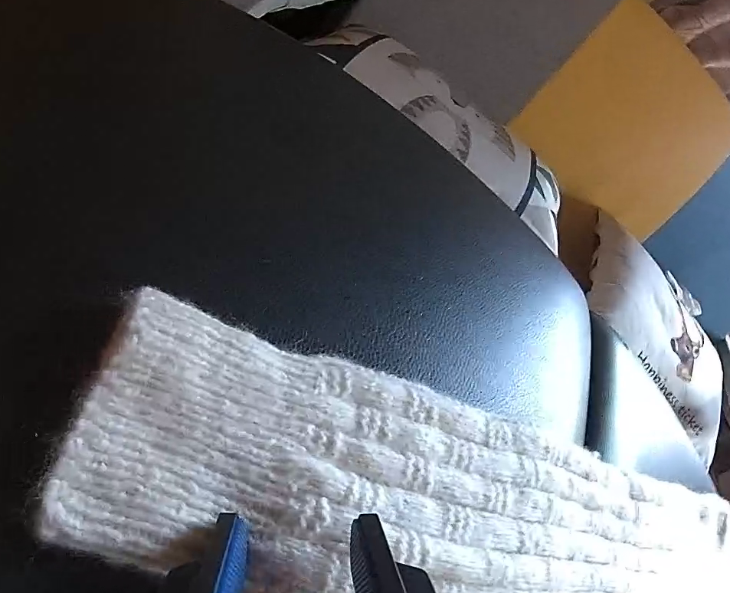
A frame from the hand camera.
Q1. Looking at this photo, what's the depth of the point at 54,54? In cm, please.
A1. I'd say 21.5cm.

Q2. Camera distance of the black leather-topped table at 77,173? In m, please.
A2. Approximately 0.176m.

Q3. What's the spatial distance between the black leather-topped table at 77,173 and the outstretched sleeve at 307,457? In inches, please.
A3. Somewhere around 6.2in.

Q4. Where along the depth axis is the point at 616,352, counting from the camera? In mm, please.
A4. 353mm.

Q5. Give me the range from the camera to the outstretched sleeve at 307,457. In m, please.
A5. Estimated at 0.135m.

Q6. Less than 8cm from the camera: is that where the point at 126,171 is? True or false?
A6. false

